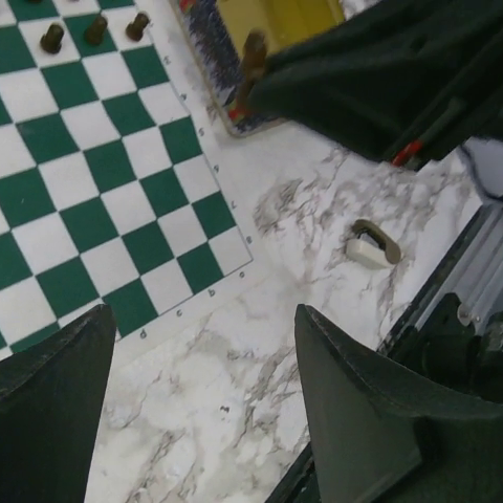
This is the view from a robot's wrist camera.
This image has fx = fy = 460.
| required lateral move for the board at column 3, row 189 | Left |
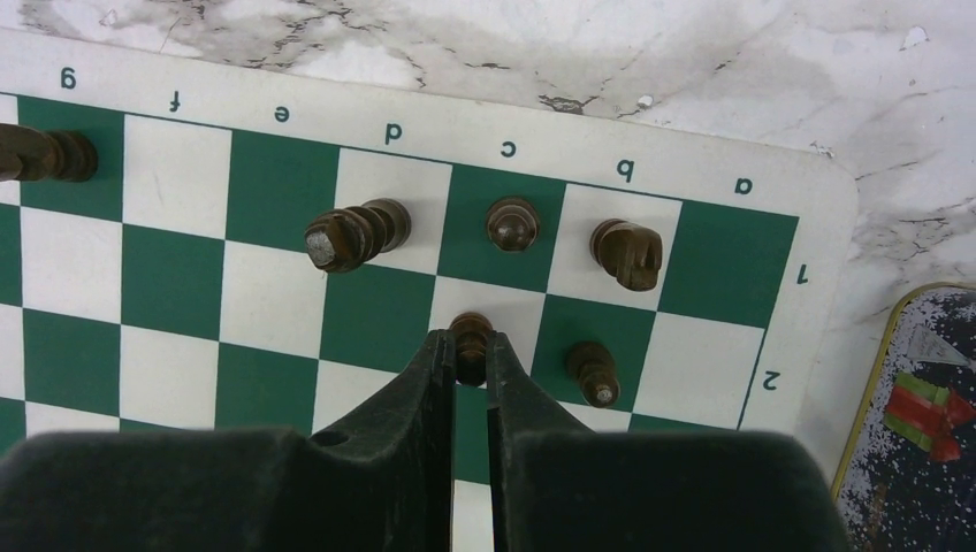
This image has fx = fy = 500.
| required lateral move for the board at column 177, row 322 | Left |
